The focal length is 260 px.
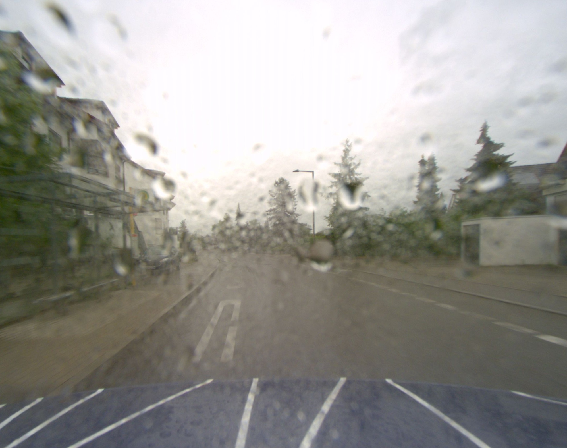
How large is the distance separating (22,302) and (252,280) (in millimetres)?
8309

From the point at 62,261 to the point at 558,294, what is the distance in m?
12.4

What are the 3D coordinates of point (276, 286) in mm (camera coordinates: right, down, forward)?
(-339, 2483, 10135)

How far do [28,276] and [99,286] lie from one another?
1452 millimetres

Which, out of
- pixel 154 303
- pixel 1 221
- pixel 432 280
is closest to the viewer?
pixel 1 221

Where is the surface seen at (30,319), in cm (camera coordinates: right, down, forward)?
(-484, 180, 428)

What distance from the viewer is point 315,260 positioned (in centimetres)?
2309

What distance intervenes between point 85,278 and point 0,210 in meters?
2.52

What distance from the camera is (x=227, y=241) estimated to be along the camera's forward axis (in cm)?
7404

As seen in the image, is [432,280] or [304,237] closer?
[432,280]

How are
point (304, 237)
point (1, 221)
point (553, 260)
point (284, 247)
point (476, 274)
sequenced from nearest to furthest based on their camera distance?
point (1, 221)
point (476, 274)
point (553, 260)
point (284, 247)
point (304, 237)

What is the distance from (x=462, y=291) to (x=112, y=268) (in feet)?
35.8

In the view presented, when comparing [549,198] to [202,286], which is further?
[549,198]

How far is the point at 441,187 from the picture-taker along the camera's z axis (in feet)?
126

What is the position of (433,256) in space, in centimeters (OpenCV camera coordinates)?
(1145, 264, 2132)

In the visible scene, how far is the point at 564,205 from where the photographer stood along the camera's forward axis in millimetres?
26906

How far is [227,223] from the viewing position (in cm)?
7781

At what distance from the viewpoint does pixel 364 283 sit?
10126mm

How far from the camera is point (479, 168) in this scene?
27793mm

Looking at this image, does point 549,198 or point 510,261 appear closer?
point 510,261

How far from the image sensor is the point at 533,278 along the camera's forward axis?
1075 cm

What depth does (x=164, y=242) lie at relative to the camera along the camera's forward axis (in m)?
30.3

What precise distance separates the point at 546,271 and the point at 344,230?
12.2 metres
